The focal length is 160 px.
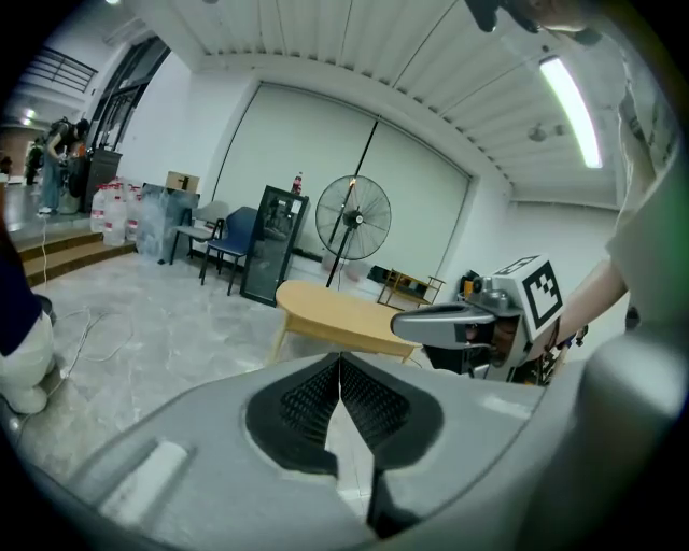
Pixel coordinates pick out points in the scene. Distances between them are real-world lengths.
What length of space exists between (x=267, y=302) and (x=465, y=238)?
286.8cm

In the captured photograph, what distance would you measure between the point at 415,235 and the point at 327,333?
2036 mm

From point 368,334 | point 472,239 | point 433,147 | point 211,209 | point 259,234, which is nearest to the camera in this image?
point 368,334

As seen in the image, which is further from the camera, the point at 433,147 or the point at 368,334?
the point at 433,147

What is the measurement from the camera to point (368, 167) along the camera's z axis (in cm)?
190.0

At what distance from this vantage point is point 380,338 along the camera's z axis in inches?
31.52

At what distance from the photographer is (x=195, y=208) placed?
1.474 metres

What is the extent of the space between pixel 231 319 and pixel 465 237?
3.123m

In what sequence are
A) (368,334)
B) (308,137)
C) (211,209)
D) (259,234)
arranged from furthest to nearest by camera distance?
(308,137)
(211,209)
(259,234)
(368,334)

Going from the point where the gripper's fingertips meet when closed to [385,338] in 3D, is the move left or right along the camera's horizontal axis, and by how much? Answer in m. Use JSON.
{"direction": "right", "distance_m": 0.234}

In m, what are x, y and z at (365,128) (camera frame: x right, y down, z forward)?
(0.334, -1.943, 1.734)

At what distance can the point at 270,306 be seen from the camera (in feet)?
4.901

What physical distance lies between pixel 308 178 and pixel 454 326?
219.0cm

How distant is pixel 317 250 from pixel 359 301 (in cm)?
114.7

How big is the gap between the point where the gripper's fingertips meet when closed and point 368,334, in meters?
0.750

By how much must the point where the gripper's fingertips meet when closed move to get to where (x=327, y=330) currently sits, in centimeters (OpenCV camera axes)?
(-7.3, 24.0, 69.4)

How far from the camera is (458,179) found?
6.827 ft

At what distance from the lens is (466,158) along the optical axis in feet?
5.750

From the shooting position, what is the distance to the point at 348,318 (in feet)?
2.932

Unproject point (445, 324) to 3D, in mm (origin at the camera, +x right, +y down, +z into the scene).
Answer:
(92, 45, 126)

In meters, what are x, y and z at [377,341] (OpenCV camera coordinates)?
(0.202, 0.375, 0.844)

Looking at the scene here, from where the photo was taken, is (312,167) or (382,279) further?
(382,279)

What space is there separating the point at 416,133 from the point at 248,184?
2.417m

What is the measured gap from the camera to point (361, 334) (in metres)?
0.782

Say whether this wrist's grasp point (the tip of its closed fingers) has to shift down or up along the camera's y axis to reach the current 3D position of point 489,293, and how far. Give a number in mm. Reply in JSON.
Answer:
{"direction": "up", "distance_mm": 32}

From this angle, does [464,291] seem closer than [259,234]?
No

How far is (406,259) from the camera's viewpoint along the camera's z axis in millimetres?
2324
